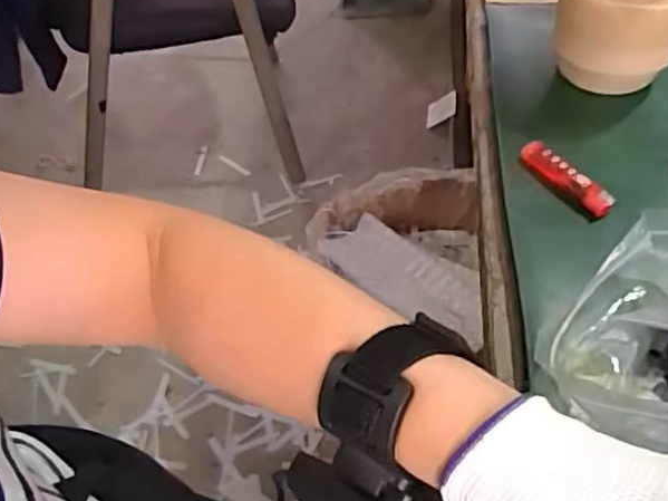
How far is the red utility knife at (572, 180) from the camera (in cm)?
51.6
